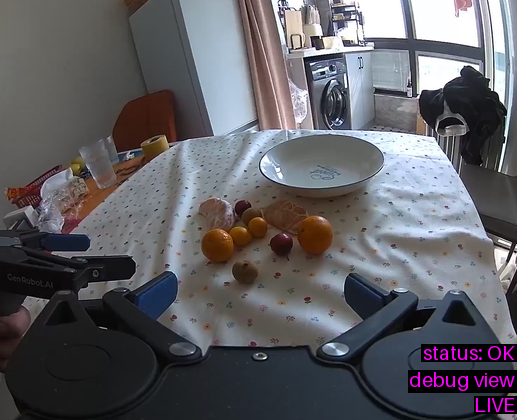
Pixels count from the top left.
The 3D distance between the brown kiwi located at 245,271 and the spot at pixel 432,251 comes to 0.218 metres.
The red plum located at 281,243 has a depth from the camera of 0.297 metres.
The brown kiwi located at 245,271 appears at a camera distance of 0.270 metres.
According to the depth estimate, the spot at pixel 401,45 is 2.001 metres from the camera.
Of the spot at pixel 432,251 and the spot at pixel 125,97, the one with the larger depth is the spot at pixel 125,97.
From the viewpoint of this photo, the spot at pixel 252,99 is 1.340 metres away.
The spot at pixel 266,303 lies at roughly 0.251 metres from the camera.
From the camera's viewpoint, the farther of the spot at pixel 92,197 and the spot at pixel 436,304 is the spot at pixel 92,197.
